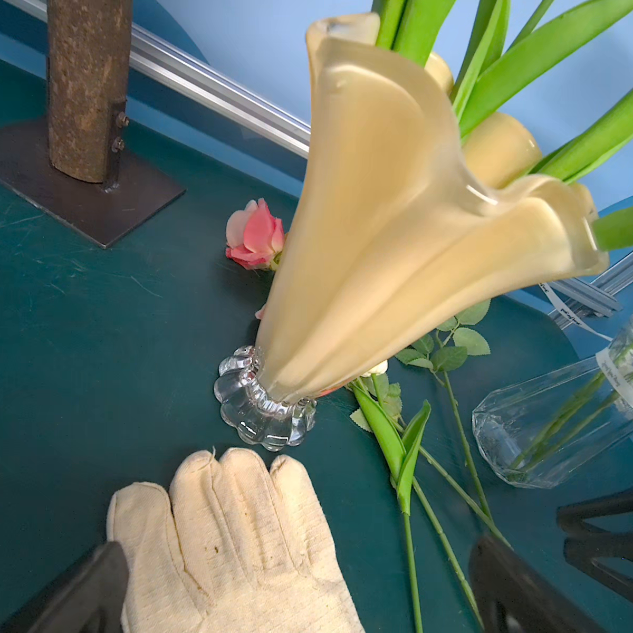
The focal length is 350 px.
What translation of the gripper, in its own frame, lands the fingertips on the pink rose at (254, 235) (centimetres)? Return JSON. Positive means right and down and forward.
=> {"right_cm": -4.5, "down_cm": -1.5, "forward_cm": 28.5}
